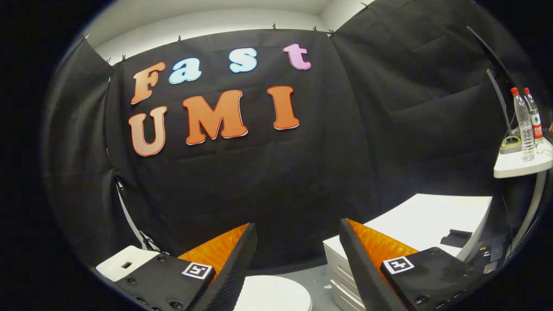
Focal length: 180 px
Prompt: Estimate depth: the spot at pixel (188,160). A rough figure will do.
Response: 1040 millimetres

Prompt: What's the depth of the spot at pixel (308,63) in this frame? A rough figure will do.
Response: 1199 millimetres

Prompt: Can you tell if the spot at pixel (307,67) is more than 3000 millimetres away from the camera? True or false?
Response: False

Prompt: Need the farther of the spot at pixel (204,149) and the spot at pixel (352,118) from the camera.
Response: The spot at pixel (352,118)

Prompt: How far into the scene is the spot at pixel (243,85), counting from the camera? A rough figure will do.
Response: 1092 millimetres

Prompt: please estimate depth for the spot at pixel (380,180)
A rough figure will do.
Response: 1195 millimetres

Prompt: What's the spatial distance between the spot at pixel (352,118) and the spot at pixel (243,85)? A rough figure will do.
Response: 858 millimetres

